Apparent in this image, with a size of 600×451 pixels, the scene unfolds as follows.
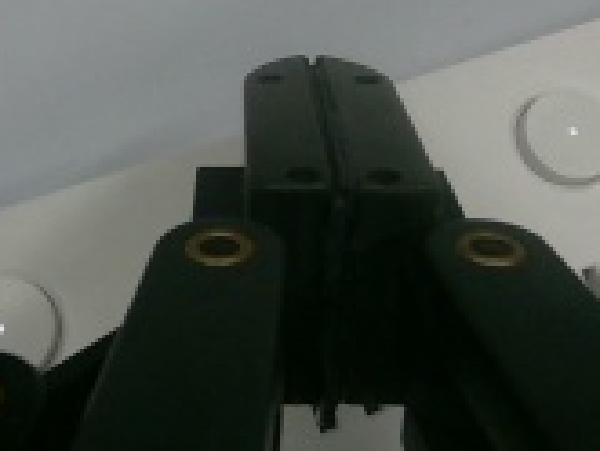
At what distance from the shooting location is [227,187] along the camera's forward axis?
3.72 inches

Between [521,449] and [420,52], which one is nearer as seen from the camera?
[521,449]

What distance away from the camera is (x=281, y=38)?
0.510 ft

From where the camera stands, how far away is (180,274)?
0.235 ft

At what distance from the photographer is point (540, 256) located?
0.252ft

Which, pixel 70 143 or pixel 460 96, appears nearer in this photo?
pixel 460 96

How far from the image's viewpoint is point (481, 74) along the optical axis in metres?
0.120

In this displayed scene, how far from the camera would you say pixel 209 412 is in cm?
5.7

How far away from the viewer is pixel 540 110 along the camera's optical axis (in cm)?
11.7

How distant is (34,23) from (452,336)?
11.4cm

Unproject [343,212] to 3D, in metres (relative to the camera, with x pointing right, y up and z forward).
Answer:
(0.004, 0.001, 0.082)

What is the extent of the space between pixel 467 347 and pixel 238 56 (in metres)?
0.099

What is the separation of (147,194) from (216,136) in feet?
0.137

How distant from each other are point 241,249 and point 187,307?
0.034ft

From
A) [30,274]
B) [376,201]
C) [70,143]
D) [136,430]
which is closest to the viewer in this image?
[136,430]

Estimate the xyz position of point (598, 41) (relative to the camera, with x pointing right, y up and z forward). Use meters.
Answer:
(0.046, 0.029, 0.123)

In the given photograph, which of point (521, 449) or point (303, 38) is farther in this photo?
point (303, 38)

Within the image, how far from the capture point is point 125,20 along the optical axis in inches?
6.03

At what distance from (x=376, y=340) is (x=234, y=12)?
9.2 centimetres

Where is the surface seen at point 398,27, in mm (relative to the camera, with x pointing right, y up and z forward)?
(20, 40, 159)

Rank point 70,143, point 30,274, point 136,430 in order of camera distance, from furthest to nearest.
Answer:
point 70,143
point 30,274
point 136,430

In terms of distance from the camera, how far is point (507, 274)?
0.244 ft
